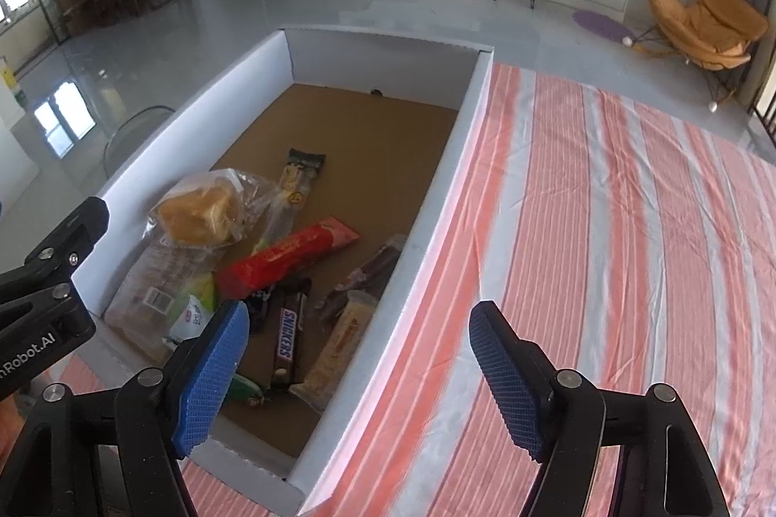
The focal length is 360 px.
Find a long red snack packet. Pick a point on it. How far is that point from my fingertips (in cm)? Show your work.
Where the fingertips would meet: pixel (358, 309), depth ~ 12.9 cm
Long red snack packet: pixel (319, 240), depth ~ 33.5 cm
Ahead = object depth - fingertip depth = 33.5 - 12.9 = 20.6 cm
Right of the fingertips ~ -3.4 cm
Down from the fingertips ~ -0.8 cm
Total distance = sqrt(ahead**2 + right**2 + down**2) = sqrt(20.6**2 + (-3.4)**2 + (-0.8)**2) = 20.9 cm
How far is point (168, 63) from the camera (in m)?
2.11
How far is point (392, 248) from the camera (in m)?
0.34
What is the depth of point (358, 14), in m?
2.08
